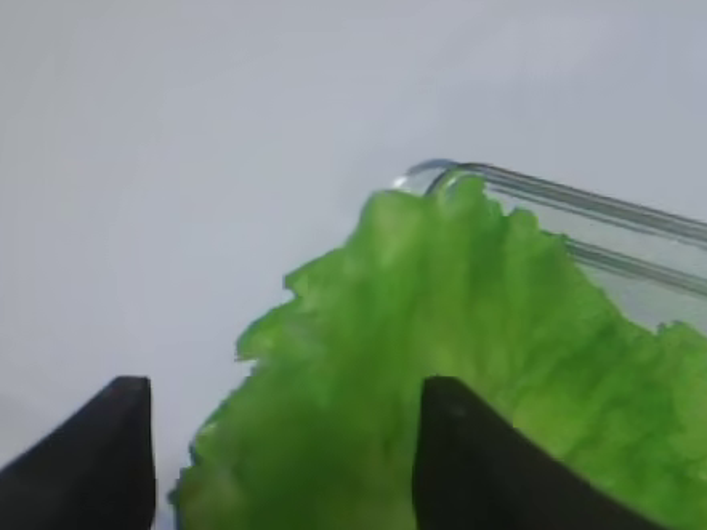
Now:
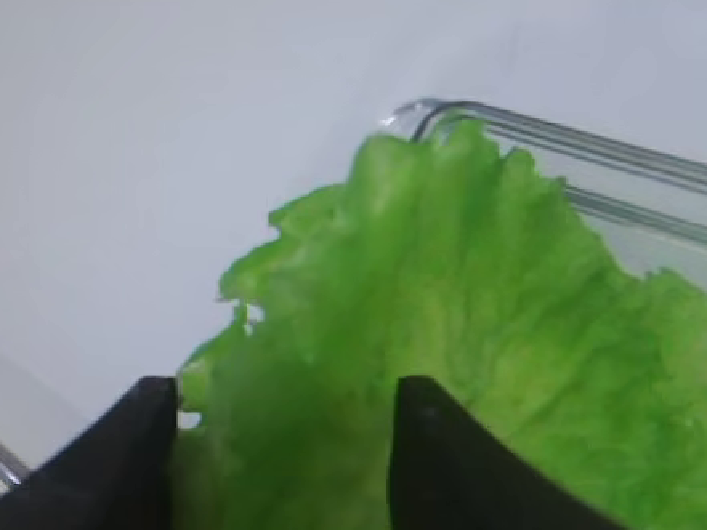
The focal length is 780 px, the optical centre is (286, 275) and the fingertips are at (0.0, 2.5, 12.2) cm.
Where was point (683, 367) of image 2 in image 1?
[697, 418]
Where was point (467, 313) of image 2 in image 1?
[479, 365]
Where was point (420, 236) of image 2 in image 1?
[430, 286]
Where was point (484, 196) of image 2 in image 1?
[490, 252]
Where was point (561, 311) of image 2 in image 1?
[573, 364]
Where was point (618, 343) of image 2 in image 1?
[631, 395]
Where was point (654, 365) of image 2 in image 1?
[668, 417]
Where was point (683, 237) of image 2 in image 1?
[691, 291]
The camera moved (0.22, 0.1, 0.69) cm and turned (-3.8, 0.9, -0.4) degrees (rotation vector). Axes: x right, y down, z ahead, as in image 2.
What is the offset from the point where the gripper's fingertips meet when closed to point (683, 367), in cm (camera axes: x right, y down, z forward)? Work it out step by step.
Match in image 1: (697, 418)
Lens distortion: small
Without the rotation = (697, 418) rotated by (3.8, -0.9, 0.4) degrees = (677, 367)
Shift in x = 677 - 683 = -6 px, too small to triangulate
Depth by eye ≈ 15.6 cm
Right of the camera = (x - centre x) × depth / focal length = (683 - 286) × 15.6 / 780 = 7.9 cm
Down from the camera = (y - centre y) × depth / focal length = (367 - 275) × 15.6 / 780 = 1.8 cm
From the fingertips = (right, down, depth) - fingertips = (7.9, 1.8, 15.6) - (0.0, 2.5, 12.2) = (7.9, -0.7, 3.4) cm
Between the fingers? no
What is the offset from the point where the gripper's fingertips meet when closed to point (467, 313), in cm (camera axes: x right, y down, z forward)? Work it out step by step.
Match in image 1: (479, 365)
Lens distortion: small
Without the rotation = (479, 365) rotated by (3.8, -0.9, 0.4) degrees = (465, 314)
Shift in x = 465 - 467 = -2 px, too small to triangulate
Depth by eye ≈ 14.6 cm
Right of the camera = (x - centre x) × depth / focal length = (467 - 286) × 14.6 / 780 = 3.4 cm
Down from the camera = (y - centre y) × depth / focal length = (313 - 275) × 14.6 / 780 = 0.7 cm
From the fingertips = (right, down, depth) - fingertips = (3.4, 0.7, 14.6) - (0.0, 2.5, 12.2) = (3.4, -1.8, 2.4) cm
Between the fingers? no
